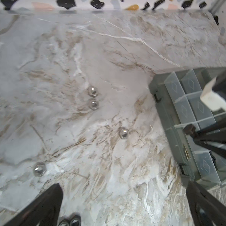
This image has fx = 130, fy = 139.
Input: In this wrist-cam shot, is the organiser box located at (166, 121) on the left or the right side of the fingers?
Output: Right
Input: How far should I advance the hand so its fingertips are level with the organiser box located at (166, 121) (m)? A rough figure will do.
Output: 0.24m
